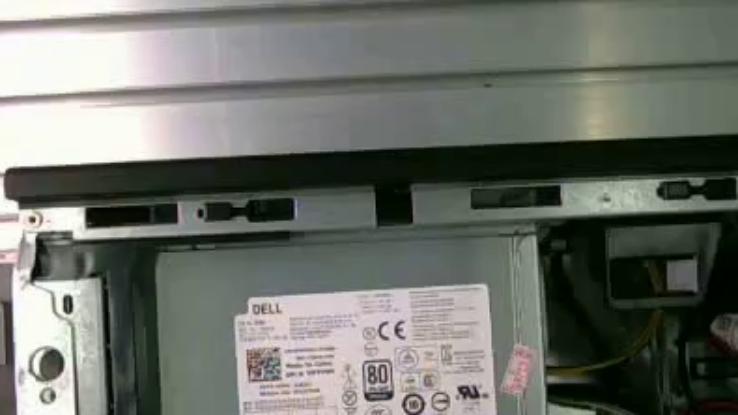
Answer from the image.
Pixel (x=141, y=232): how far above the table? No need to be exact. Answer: Its height is 16 centimetres.
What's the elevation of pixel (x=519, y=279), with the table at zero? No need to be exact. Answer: Its height is 16 centimetres.
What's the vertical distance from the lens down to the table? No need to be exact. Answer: The camera is at 38 centimetres.
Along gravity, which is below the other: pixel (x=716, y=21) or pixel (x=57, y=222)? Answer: It's pixel (x=716, y=21).
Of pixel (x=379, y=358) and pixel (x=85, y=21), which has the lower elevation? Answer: Pixel (x=85, y=21) is lower.
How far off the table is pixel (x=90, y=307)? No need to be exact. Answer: Its height is 17 centimetres.
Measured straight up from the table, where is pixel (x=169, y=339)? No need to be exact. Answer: It's 15 centimetres up.
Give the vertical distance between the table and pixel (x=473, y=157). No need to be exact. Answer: It's 17 centimetres up.
